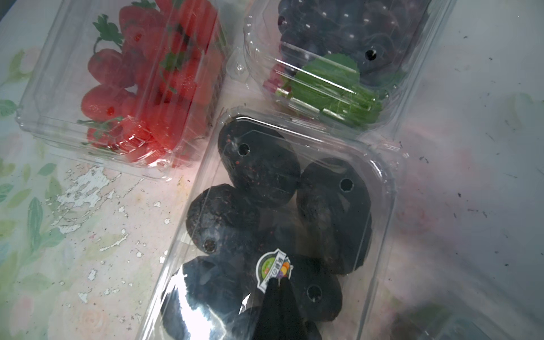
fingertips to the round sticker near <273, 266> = 30 millimeters
